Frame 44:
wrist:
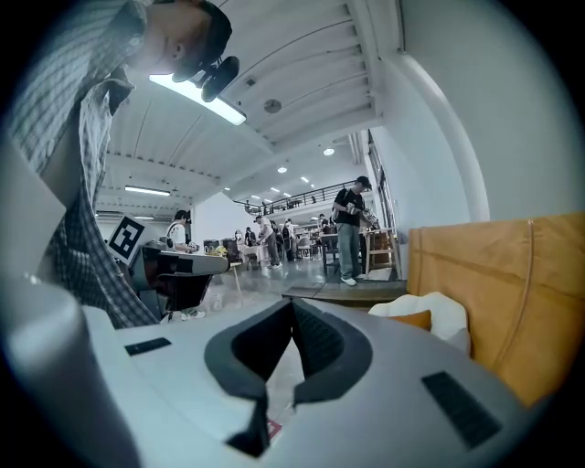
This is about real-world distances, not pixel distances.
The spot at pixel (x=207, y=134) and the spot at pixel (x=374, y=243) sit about 367 cm from each other.
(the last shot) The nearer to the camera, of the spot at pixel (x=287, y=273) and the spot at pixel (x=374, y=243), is the spot at pixel (x=374, y=243).
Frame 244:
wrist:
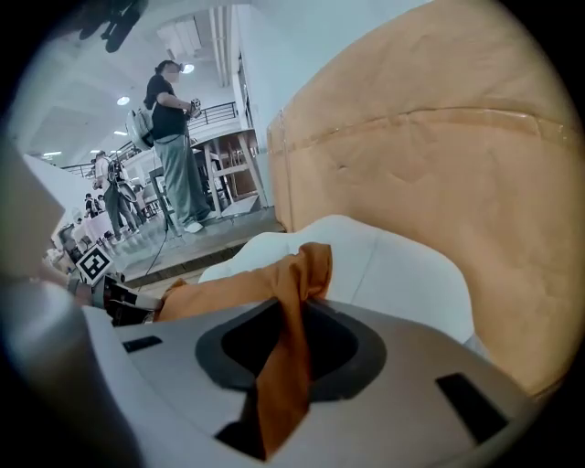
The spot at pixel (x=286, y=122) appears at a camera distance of 62 cm.
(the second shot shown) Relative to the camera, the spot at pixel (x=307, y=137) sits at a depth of 50 cm.
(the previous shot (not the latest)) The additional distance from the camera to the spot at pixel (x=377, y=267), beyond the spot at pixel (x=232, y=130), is 76 cm.
